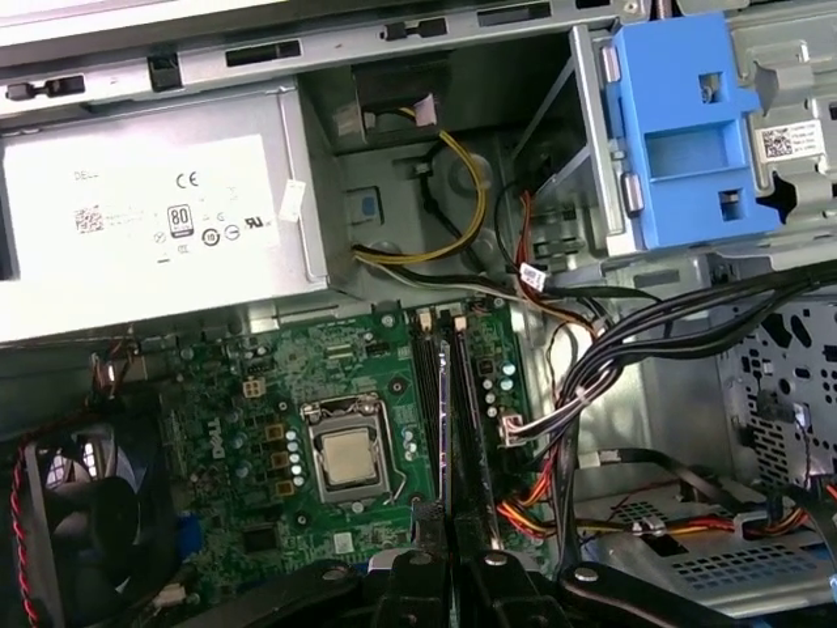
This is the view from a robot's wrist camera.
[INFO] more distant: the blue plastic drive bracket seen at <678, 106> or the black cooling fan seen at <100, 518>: the black cooling fan
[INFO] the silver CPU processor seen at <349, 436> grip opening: 0.049 m
